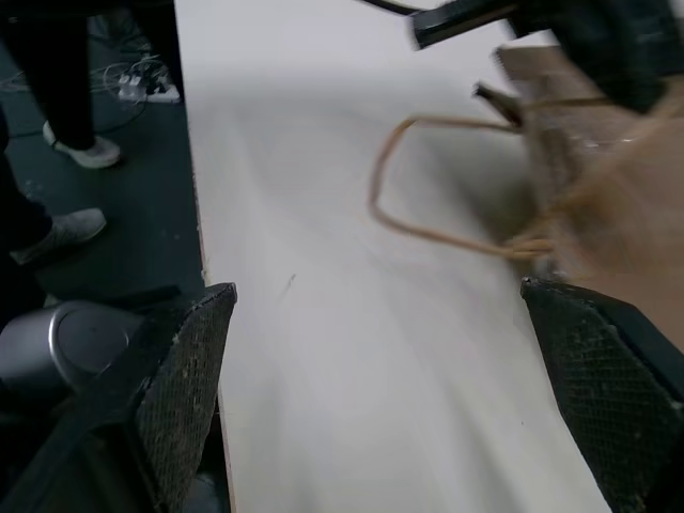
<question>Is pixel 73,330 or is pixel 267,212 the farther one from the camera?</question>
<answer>Pixel 73,330.</answer>
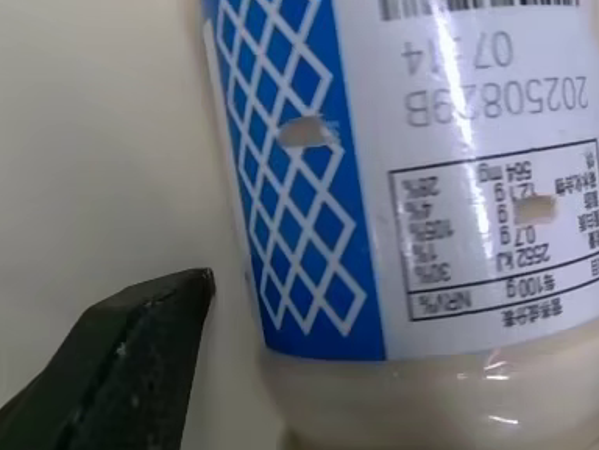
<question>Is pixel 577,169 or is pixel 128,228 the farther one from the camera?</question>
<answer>Pixel 128,228.</answer>
